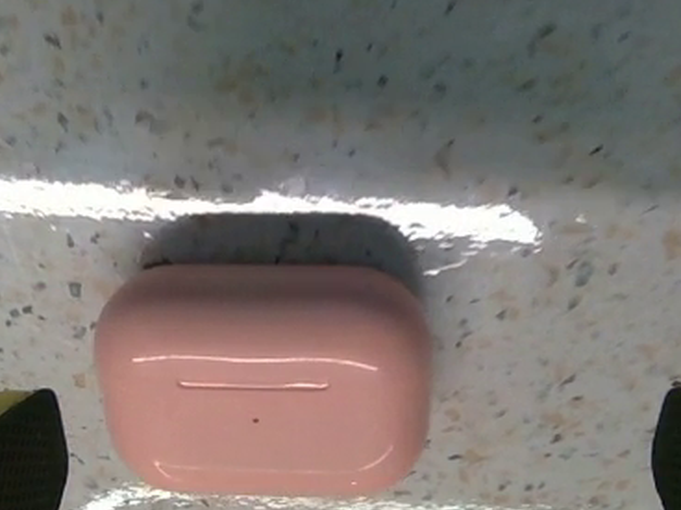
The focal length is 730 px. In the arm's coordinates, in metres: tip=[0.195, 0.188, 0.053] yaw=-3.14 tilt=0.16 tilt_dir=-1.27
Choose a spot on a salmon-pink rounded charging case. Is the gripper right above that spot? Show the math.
Salmon-pink rounded charging case: pixel (276, 381)
Going straight down, the gripper lands at: (364, 315)
Gap right in the image ≈ -0.015 m
Gap up in the image ≈ -0.012 m
Image right, in the arm's axes = (cos(yaw), sin(yaw)) = (cos(-3.14), sin(-3.14)) = (-1.000, -0.002)
Image up, in the arm's axes = (-sin(yaw), cos(yaw)) = (0.002, -1.000)
Move = gap right × image right + gap up × image up = -0.015 × (-1.000, -0.002) + (-0.012) × (0.002, -1.000) = (0.015, 0.012) m
New position = tip + move = (0.195, 0.188) + (0.015, 0.012) = (0.210, 0.200) m
Distance to move = √(0.015² + 0.012²) = 0.019 m
Lined up (within 0.02 m)? 0.019 < 0.02, so yes
